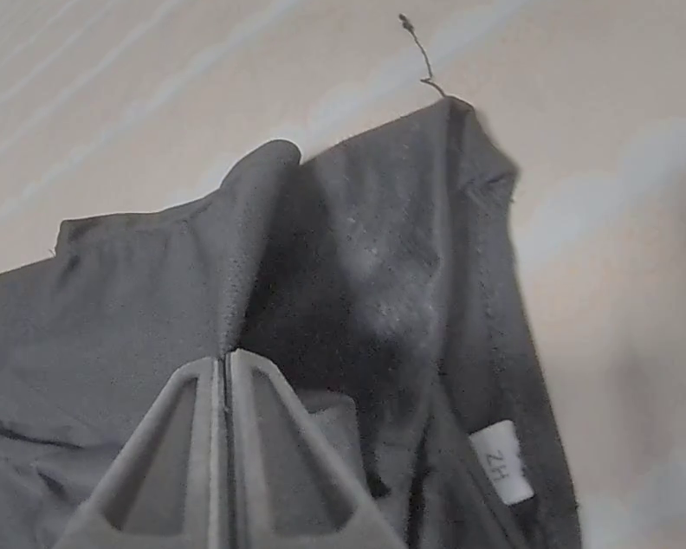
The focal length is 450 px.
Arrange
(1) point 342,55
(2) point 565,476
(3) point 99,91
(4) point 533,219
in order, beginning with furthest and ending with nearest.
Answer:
(3) point 99,91
(1) point 342,55
(4) point 533,219
(2) point 565,476

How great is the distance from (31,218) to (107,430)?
0.576ft

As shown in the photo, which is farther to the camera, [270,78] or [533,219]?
[270,78]

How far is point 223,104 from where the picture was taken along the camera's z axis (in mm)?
198

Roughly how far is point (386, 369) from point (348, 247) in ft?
0.116

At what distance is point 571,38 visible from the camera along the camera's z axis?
13.5 centimetres

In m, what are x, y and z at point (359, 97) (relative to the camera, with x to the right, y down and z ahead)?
(0.008, -0.066, 0.166)

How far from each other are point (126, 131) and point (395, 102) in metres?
0.162

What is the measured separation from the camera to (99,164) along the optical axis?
0.232 metres

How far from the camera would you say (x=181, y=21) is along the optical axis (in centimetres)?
23.3

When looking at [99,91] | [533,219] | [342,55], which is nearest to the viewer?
[533,219]

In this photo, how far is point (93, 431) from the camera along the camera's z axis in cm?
16.4

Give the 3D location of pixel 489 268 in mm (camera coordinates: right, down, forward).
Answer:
(42, -1, 133)

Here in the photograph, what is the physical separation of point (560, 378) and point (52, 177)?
0.971ft

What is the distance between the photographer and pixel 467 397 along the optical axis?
121mm

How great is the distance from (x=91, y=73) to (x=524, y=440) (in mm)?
332

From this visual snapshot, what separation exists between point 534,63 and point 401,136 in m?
0.056

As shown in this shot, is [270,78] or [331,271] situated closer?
[331,271]

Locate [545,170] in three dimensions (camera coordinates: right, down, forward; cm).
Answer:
(6.2, -2.8, 13.4)

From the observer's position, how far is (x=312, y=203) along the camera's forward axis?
0.141 metres

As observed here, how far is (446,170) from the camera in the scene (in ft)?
0.418

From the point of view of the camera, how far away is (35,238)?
0.244 m

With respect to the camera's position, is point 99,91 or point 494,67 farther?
point 99,91
